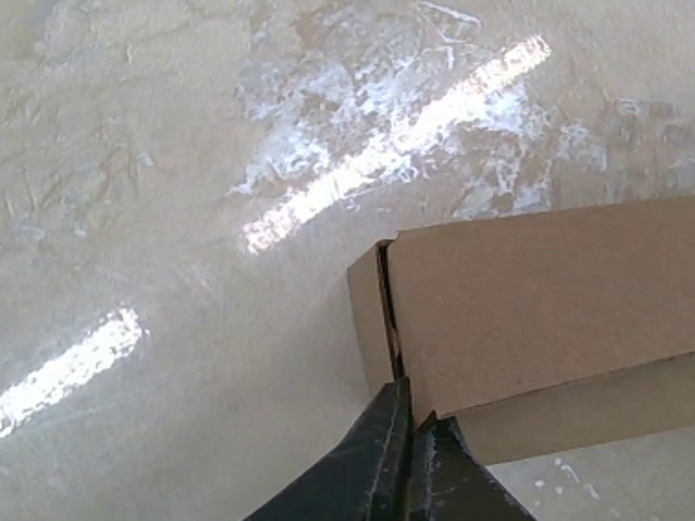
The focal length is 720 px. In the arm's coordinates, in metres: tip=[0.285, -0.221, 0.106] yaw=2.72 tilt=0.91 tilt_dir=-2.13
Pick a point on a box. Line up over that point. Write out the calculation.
Box: pixel (600, 324)
Spot straight below the gripper: (379, 377)
Offset right in the image ≈ 0.036 m
Offset up in the image ≈ 0.016 m
Image right, in the arm's axes = (cos(yaw), sin(yaw)) = (cos(2.72), sin(2.72)) = (-0.912, 0.409)
Image up, in the arm's axes = (-sin(yaw), cos(yaw)) = (-0.409, -0.912)
Move = offset right · image right + offset up · image up = 0.036 · (-0.912, 0.409) + 0.016 · (-0.409, -0.912) = (-0.039, 0.000) m
Target = tip + move = (0.285, -0.221) + (-0.039, 0.000) = (0.246, -0.221) m
Distance to move = √((-0.039)² + 0.000²) = 0.039 m
Lined up before moving (within 0.02 m)? 0.039 ≥ 0.02, so no
